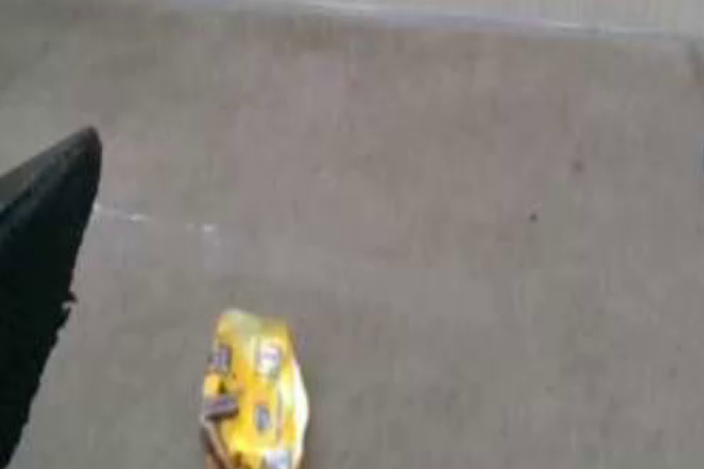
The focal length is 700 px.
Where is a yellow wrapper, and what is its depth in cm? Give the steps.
Pixel: (253, 418)
Edges: (205, 449), (301, 458)
Size in the image = √((301 - 205)² + (458 - 449)²) = 96 px
True size ≈ 7.0 cm
Depth = focal length · true size / size in the image = 700 · 7.0 / 96 = 51.0 cm
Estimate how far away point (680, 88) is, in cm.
87.9
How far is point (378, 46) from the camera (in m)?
0.977
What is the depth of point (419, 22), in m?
1.032
